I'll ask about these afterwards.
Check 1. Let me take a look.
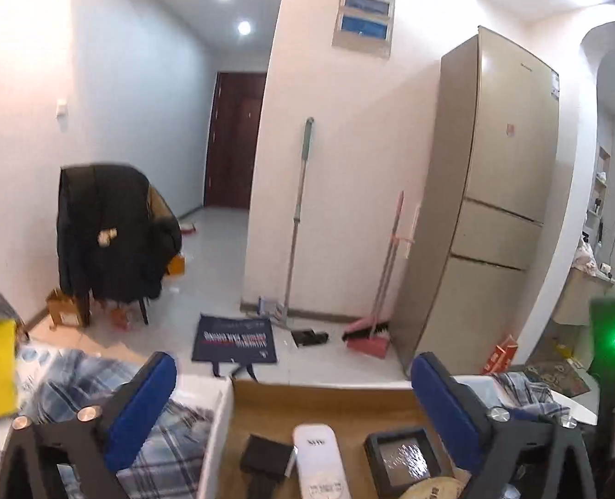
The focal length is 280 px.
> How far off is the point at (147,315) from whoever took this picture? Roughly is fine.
Approximately 1.5 metres.
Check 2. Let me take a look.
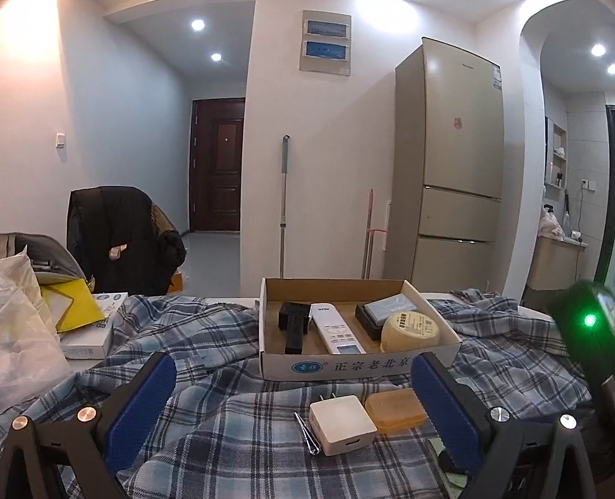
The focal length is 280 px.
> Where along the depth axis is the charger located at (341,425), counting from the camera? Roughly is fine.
Maybe 0.2 metres.
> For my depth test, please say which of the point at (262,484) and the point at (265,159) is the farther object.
The point at (265,159) is further away.
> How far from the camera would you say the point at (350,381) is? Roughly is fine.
0.3 metres.
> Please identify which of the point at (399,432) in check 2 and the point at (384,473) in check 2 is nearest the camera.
Closer: the point at (384,473) in check 2
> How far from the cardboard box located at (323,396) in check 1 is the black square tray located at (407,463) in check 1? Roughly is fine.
They're about 0.1 metres apart.
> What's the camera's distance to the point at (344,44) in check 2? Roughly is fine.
I'd say 1.5 metres.
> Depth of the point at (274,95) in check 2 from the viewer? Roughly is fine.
The depth is 1.6 metres.
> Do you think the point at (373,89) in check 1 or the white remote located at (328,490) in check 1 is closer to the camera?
The white remote located at (328,490) in check 1 is closest.
